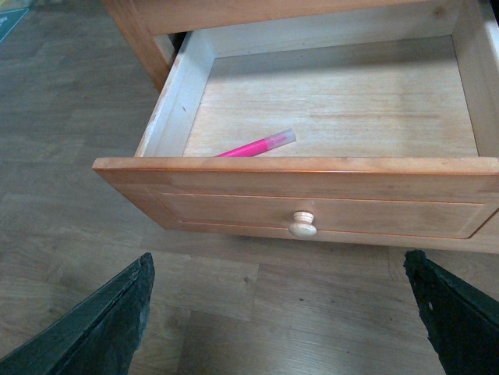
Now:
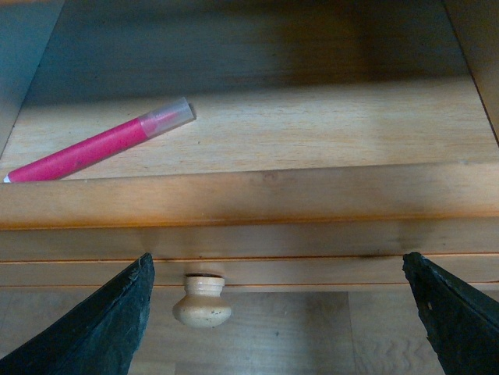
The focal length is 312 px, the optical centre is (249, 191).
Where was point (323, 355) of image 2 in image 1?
[365, 266]
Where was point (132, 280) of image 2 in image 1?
on the gripper
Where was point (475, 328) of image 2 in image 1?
on the gripper
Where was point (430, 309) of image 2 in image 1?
on the gripper
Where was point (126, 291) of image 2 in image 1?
on the gripper
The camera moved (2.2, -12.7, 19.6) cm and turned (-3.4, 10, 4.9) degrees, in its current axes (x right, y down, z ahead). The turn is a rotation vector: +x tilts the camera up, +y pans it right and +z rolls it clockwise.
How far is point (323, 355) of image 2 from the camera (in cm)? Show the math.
Match in image 1: (365, 266)
Lens distortion: small
Corrected for the turn = (365, 266) rotated by (3.4, -10, -4.9) degrees = (310, 236)
Parallax in y = 236 - 355 = -119 px
Pixels from centre = 236 - 191 = 45 px
Depth = (focal length * move down - pixels from centre * move ahead) / parallax = (312 * (-12.7) - 45 * 19.6) / (-119) = (-3962.4 - 882) / (-119) = -4844.4 / (-119) = 40.7 cm
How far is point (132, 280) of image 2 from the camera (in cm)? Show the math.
Match in image 1: it moves with the camera, so can't triangulate
Depth by eye ≈ 8.3 cm
